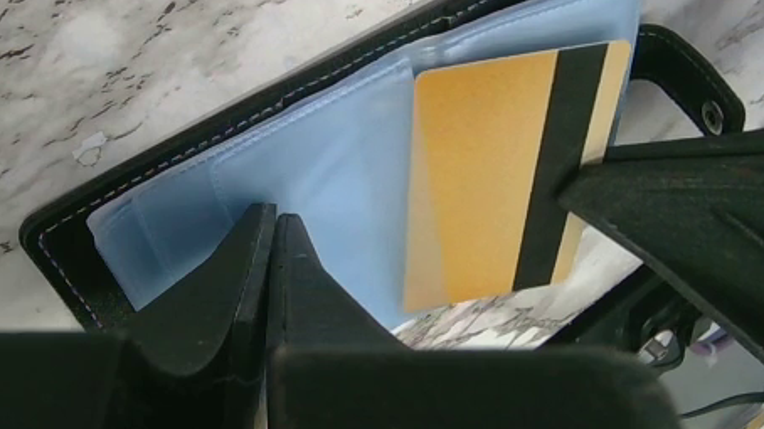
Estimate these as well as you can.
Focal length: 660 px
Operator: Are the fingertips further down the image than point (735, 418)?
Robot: no
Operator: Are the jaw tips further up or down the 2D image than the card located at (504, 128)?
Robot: down
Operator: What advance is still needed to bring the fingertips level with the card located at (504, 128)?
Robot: 2.7 cm
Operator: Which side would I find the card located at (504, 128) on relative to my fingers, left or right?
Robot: right
